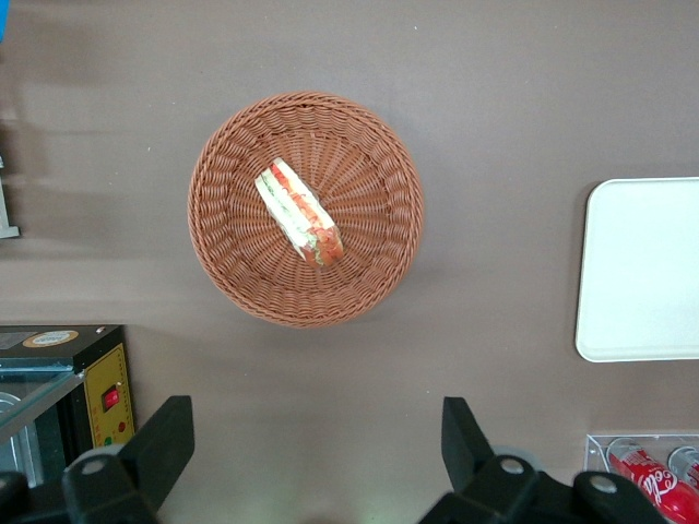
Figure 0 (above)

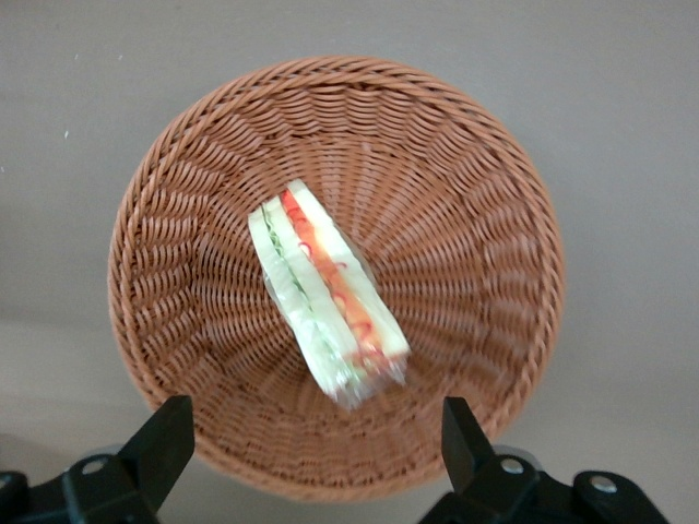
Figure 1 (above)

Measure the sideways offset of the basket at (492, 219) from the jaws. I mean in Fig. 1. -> 10.9 cm right
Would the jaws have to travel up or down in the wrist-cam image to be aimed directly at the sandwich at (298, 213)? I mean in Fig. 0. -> Up
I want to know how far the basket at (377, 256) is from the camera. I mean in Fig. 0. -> 57.7 cm
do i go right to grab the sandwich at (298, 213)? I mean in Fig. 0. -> No
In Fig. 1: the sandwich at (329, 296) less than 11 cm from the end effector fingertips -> Yes
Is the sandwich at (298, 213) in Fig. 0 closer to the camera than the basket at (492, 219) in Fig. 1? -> No
